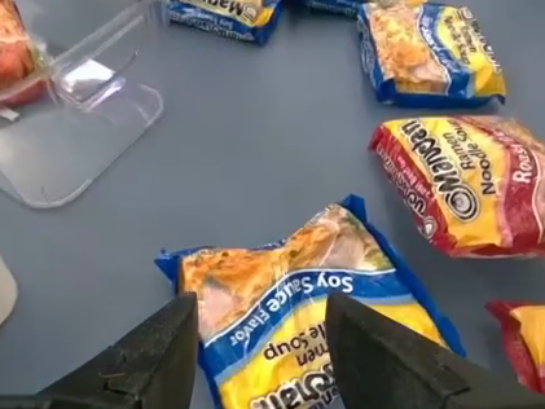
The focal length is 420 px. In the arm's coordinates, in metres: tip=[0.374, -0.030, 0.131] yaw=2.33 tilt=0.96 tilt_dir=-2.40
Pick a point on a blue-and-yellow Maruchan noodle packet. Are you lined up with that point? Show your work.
Blue-and-yellow Maruchan noodle packet: at (430, 64)
Spot straight below the gripper: (241, 406)
Error right in the picture ≈ 0.157 m
Error up in the picture ≈ 0.262 m
Picture right, in the arm's axes = (cos(yaw), sin(yaw)) = (cos(2.33), sin(2.33)) = (-0.688, 0.725)
Picture up, in the arm's axes = (-sin(yaw), cos(yaw)) = (-0.725, -0.688)
Move = error right × picture right + error up × picture up = 0.157 × (-0.688, 0.725) + 0.262 × (-0.725, -0.688) = (-0.298, -0.066) m
New position = tip + move = (0.374, -0.030) + (-0.298, -0.066) = (0.076, -0.096) m
Distance to move = √((-0.298)² + (-0.066)²) = 0.305 m
Lined up (within 0.02 m)? 0.305 ≥ 0.02, so no
